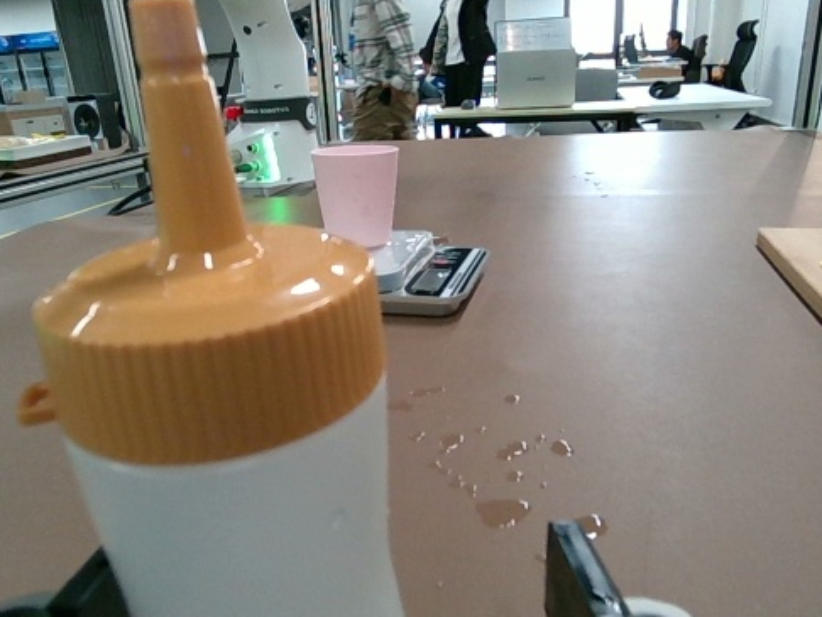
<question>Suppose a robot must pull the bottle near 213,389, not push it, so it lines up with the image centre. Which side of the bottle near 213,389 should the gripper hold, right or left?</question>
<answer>right</answer>
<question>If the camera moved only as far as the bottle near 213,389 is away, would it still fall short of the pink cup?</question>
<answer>yes</answer>
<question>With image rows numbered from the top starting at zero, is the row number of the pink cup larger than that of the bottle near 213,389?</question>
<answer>no</answer>
